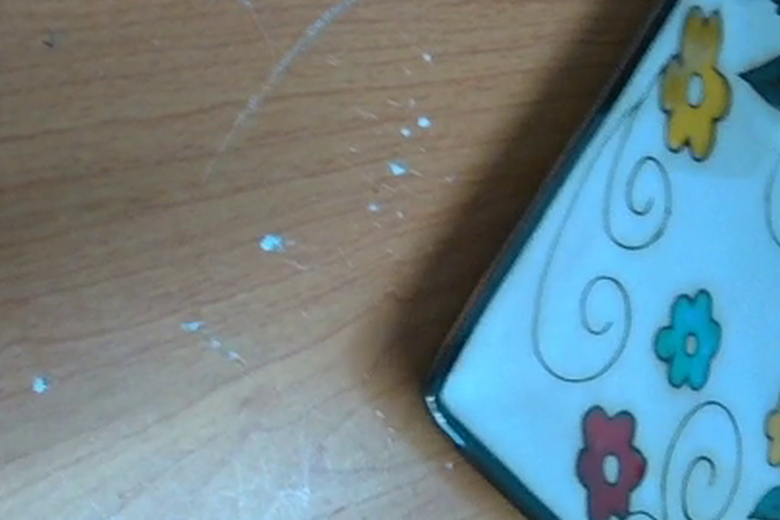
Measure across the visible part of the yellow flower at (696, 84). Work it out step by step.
Physical size ≈ 4.8 cm
Endpoints: (696, 8), (696, 160)
Apparent size = 160 − 8 = 152 px
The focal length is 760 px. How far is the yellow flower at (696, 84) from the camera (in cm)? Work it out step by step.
Depth = focal length × physical size / apparent size = 760 × 4.8 / 152 = 24.0 cm
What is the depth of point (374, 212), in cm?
19.4
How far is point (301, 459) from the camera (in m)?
0.19
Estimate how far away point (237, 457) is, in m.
0.18
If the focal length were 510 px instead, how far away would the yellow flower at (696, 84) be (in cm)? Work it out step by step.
Depth = focal length × physical size / apparent size = 510 × 4.8 / 152 = 16.1 cm
